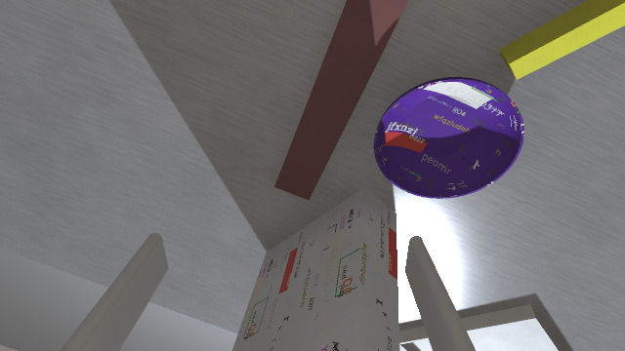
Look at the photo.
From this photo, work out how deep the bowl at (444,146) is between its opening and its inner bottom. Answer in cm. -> 2.3
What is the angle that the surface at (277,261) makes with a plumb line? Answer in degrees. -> 0
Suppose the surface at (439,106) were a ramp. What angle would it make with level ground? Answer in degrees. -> 0
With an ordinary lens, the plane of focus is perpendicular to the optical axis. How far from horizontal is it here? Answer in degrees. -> 40
